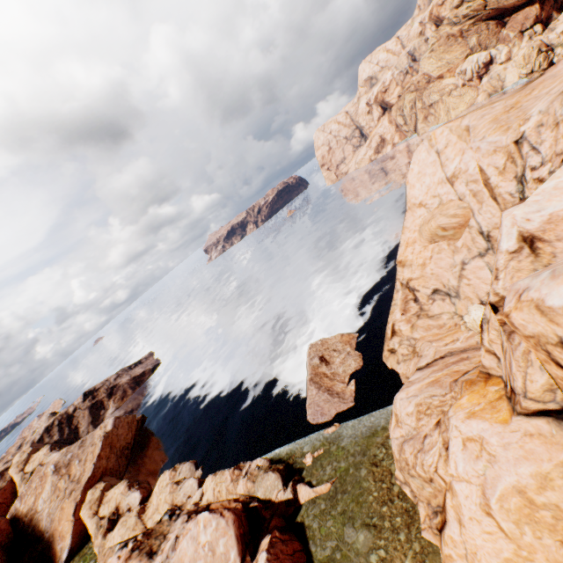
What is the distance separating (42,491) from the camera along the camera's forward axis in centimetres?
5525

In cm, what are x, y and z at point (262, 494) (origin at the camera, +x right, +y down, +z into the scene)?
(-182, 2054, 2711)

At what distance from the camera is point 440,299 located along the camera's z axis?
101 feet

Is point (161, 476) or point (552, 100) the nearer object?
point (552, 100)

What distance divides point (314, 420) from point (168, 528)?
57.2 feet

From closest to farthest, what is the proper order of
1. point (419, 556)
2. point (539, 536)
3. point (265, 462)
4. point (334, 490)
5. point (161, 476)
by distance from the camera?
point (539, 536), point (419, 556), point (334, 490), point (265, 462), point (161, 476)

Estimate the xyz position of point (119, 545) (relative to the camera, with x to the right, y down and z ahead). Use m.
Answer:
(-14.26, 23.23, 24.73)

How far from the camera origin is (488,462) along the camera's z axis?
13.3 m

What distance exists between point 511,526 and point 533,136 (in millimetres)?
19683

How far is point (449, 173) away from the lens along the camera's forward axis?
25125 mm

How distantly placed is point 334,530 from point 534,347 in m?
21.1

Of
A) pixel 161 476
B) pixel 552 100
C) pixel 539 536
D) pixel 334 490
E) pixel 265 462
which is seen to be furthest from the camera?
pixel 161 476

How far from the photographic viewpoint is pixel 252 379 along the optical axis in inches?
1987

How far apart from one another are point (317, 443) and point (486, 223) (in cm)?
2692

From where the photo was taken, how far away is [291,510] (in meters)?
24.6

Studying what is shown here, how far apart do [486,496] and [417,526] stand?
763cm

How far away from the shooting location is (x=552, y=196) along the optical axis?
11766mm

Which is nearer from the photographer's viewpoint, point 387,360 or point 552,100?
point 552,100

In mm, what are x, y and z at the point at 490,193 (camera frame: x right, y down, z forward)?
(15192, -6365, 20469)

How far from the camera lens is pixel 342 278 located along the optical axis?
2341 inches

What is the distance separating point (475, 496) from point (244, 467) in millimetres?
24051

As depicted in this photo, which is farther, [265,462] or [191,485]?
[191,485]

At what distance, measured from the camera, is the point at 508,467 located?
41.1ft
